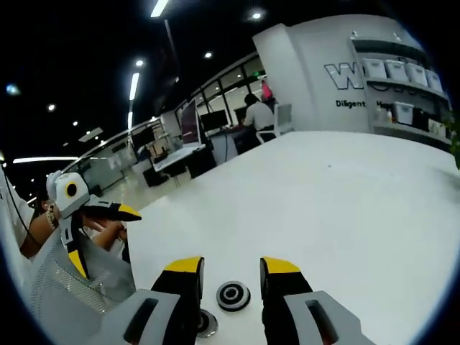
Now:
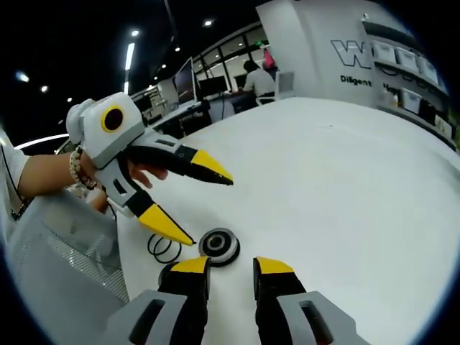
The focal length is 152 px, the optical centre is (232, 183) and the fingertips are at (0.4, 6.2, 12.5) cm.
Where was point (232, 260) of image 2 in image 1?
[245, 305]
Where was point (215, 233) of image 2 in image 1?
[229, 285]
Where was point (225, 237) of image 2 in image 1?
[238, 289]
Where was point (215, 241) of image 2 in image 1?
[230, 292]
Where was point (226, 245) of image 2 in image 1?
[240, 295]
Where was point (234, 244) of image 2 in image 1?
[246, 293]
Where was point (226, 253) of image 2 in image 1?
[240, 301]
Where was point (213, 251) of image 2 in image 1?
[228, 300]
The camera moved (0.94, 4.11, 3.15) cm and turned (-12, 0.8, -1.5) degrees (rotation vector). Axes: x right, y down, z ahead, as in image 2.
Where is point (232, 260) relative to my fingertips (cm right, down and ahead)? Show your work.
Same point in image 1: (245, 305)
Lens distortion: too large to triangulate
Depth by eye ≈ 14.0 cm
Right of the camera ≈ 0.1 cm
Down from the camera ≈ 7.8 cm
From the fingertips = (right, down, depth) − fingertips = (0.1, 7.8, 14.0) − (0.4, 6.2, 12.5) = (-0.3, 1.6, 1.5) cm
Between the fingers? maybe
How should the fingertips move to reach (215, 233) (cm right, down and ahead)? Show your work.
Same point in image 1: (229, 285)
Lens distortion: too large to triangulate
Depth by eye ≈ 15.8 cm
Right of the camera ≈ -1.8 cm
Down from the camera ≈ 5.4 cm
From the fingertips = (right, down, depth) − fingertips = (-1.8, 5.4, 15.8) − (0.4, 6.2, 12.5) = (-2.2, -0.8, 3.3) cm
Between the fingers? no
